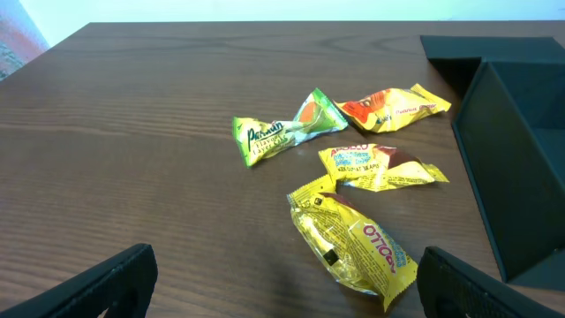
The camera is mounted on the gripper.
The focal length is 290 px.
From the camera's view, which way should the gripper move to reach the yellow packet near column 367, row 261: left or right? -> right
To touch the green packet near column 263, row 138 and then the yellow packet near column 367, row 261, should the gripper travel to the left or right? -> right
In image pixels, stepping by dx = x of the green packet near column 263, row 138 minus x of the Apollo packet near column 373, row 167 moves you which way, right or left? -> left
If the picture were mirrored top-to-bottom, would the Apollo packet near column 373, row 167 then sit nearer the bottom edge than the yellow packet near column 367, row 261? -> yes
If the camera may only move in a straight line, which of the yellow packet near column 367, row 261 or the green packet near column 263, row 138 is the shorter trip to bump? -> the yellow packet
